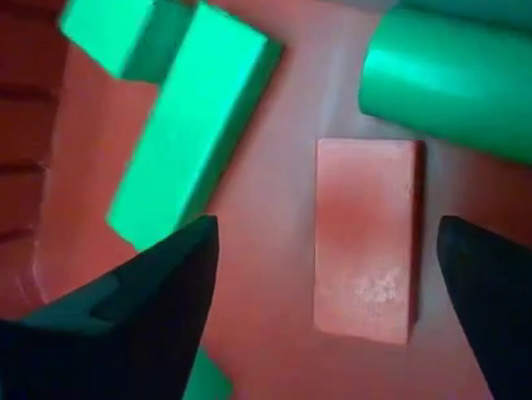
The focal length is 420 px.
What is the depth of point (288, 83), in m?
0.142
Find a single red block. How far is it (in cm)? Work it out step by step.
Location: (369, 240)
Edge pixels: (315, 240), (421, 243)
Size in pixels = sqrt((421 - 315)^2 + (243 - 240)^2) = 106 px
Physical size: about 3.1 cm
Depth = focal length * physical size / size in pixels = 420 * 3.1 / 106 = 12.3 cm
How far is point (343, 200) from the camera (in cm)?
12.4
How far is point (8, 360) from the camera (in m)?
0.038
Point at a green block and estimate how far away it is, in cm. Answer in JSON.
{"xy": [193, 124], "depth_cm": 14.4}
